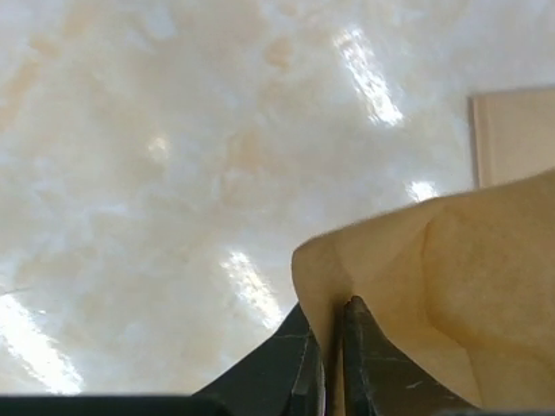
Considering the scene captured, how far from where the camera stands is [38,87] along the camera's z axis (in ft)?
0.802

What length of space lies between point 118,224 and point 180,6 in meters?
0.105

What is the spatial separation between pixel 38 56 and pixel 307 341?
0.198 meters

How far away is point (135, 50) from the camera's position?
0.248 meters

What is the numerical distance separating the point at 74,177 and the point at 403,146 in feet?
0.527

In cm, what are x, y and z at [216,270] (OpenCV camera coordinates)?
(-3.0, 3.2, 26.9)

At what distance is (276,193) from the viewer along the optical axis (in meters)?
0.268

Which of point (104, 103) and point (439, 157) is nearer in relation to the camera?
point (104, 103)

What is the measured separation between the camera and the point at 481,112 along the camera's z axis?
10.83 inches

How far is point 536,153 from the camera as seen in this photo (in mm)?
282

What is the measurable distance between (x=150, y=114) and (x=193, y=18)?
48 mm

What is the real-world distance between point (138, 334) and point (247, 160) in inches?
4.06

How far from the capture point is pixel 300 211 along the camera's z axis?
0.889 feet

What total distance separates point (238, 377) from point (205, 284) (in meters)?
0.185

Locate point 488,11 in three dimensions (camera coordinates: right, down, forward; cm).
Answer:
(10.9, -10.2, 26.9)

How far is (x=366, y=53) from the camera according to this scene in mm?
263

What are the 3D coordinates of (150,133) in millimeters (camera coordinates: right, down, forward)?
(-58, -34, 254)

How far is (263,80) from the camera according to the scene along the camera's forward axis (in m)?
0.258

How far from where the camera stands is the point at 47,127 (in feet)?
0.813

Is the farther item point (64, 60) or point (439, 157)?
point (439, 157)
